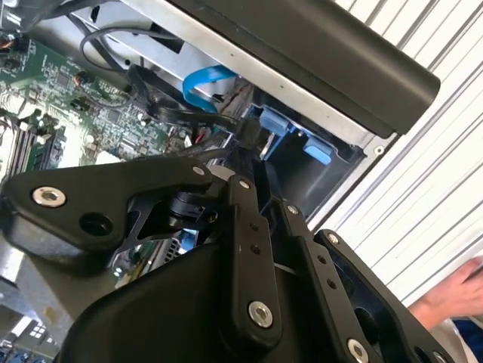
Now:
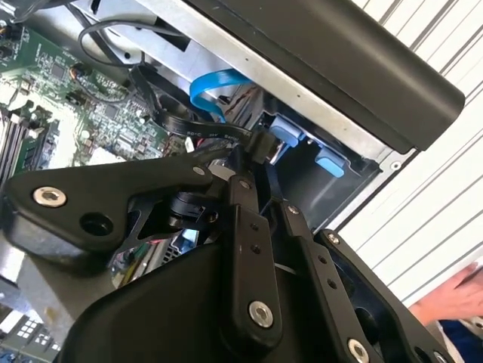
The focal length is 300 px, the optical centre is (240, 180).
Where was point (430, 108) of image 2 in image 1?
[407, 93]
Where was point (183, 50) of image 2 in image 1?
[178, 52]
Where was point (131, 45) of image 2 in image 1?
[131, 52]
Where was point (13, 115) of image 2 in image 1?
[22, 123]
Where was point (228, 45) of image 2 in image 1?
[214, 42]
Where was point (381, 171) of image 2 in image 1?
[365, 156]
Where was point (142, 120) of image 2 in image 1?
[143, 123]
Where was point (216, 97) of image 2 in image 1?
[210, 95]
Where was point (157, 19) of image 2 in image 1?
[152, 24]
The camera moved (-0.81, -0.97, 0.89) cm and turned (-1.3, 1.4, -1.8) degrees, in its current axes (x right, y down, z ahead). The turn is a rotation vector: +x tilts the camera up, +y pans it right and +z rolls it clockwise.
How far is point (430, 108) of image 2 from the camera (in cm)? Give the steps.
Same point in image 1: (407, 93)
Lens distortion: small
With the camera's turn undone = (407, 93) rotated by (1.3, -1.4, 1.8) degrees = (401, 92)
Shift in x = 401 - 430 = -29 px
Pixels from centre = 401 - 240 = 161 px
Depth = (focal length · move right - pixels from centre · move ahead) / shift = (300 · (-0.81) - 161 · 0.89) / (-29) = (-243 - 143.29) / (-29) = -386.29 / (-29) = 13.3 cm
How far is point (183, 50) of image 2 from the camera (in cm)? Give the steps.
Same point in image 1: (178, 52)
Lens distortion: small
With the camera's turn undone = (178, 52) rotated by (1.3, -1.4, 1.8) degrees = (174, 41)
Shift in x = 174 - 183 = -9 px, too small to triangulate
Depth ≈ 19.5 cm
